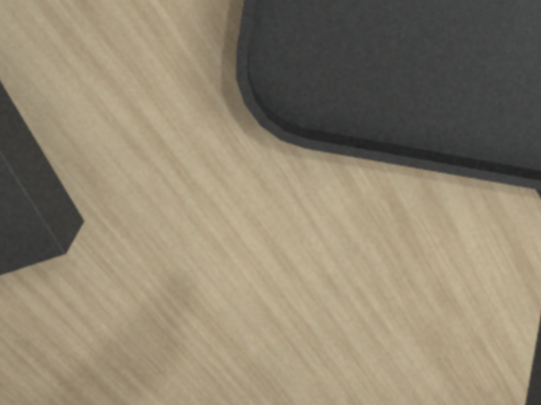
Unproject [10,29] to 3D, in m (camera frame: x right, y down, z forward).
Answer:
(-0.108, -0.072, 0.266)

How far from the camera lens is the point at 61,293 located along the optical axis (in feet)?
1.080

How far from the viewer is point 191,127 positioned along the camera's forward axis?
0.285 metres

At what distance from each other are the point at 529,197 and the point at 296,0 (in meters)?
0.148

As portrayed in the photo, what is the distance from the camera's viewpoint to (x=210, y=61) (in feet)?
0.890

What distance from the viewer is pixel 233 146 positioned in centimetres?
28.9

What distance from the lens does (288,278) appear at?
0.324 m

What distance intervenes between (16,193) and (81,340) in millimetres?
111

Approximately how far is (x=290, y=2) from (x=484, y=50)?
3.37 inches

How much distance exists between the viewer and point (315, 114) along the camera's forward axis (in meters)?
0.278

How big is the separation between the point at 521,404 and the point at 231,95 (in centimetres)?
25.4

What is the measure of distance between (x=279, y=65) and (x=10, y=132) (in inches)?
4.63

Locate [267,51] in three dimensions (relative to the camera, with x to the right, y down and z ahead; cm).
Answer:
(-0.1, -6.4, 26.5)

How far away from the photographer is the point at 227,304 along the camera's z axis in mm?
332

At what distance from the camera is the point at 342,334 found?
341 mm

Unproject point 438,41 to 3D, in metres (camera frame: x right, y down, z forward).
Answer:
(0.071, -0.068, 0.262)

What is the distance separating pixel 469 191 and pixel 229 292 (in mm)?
133

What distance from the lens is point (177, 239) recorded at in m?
0.313
